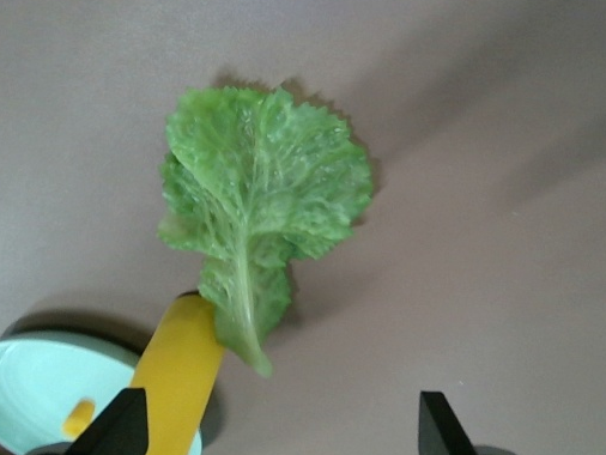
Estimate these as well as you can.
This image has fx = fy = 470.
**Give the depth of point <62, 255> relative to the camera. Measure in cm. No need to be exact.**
32 centimeters

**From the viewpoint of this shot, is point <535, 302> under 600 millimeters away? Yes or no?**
Yes

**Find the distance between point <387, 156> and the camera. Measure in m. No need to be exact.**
0.25 meters

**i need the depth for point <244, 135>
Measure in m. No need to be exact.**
0.24 meters

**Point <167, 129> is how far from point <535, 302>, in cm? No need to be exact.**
24 centimeters

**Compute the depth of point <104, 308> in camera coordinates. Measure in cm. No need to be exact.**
34 centimeters

